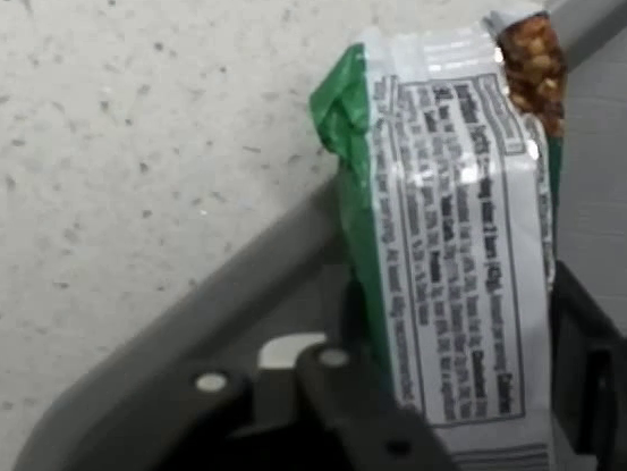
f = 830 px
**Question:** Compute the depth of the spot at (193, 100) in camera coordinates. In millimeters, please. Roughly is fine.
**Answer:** 201

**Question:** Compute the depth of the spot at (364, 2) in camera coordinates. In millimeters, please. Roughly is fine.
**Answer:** 199

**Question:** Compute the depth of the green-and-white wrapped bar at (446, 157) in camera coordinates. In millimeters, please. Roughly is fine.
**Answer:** 144

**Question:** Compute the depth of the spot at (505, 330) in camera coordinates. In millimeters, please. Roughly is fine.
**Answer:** 151

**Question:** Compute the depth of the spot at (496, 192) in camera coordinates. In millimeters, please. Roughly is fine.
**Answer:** 143

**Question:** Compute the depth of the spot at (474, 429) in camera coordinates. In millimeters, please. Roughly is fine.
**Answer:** 157

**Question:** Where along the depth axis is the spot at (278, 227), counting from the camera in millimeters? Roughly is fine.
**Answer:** 192

